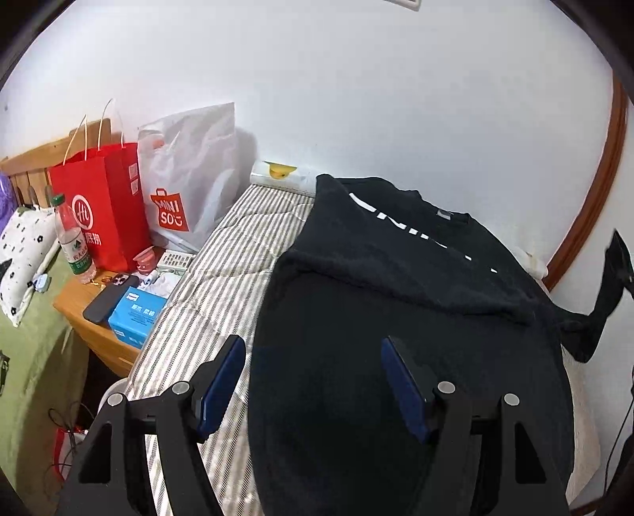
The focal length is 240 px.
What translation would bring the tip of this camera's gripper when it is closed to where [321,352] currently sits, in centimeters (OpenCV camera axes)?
(0.8, 3.9, 9.5)

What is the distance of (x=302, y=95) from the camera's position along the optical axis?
379 millimetres

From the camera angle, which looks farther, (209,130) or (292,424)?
(209,130)

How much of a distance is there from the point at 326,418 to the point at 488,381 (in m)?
0.220

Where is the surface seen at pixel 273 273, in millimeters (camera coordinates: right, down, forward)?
(-45, -2, 269)

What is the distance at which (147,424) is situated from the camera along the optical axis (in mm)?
57

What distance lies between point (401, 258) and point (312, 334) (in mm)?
201

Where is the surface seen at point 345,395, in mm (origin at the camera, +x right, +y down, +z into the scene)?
(27, 107, 198)

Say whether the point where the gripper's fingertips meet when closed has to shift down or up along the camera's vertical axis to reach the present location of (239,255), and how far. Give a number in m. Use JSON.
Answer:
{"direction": "up", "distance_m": 0.060}

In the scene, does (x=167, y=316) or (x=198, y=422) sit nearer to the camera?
(x=198, y=422)

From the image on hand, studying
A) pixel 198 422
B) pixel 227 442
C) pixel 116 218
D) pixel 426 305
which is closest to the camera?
pixel 198 422

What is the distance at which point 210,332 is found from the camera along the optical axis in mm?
219

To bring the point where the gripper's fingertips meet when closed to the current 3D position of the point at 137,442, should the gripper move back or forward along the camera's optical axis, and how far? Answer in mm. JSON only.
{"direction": "back", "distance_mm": 78}

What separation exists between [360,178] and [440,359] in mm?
356

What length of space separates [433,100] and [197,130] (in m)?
0.446

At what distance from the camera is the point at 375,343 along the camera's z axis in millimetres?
246

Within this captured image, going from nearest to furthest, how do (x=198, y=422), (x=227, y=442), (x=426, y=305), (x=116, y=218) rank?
(x=198, y=422) → (x=227, y=442) → (x=426, y=305) → (x=116, y=218)

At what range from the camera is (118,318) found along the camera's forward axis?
0.982ft

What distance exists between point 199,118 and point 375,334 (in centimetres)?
43.3

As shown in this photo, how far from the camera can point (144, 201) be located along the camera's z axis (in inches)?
16.42

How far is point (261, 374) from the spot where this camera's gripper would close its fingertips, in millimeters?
90

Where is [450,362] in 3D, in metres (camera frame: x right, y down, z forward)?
(0.160, 0.104, 0.243)

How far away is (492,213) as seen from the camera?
1.568 ft

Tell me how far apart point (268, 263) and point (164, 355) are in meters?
0.170

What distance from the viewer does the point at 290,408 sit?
177 mm

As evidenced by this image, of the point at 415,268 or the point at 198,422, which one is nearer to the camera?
the point at 198,422

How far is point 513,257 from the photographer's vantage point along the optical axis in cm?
46.1
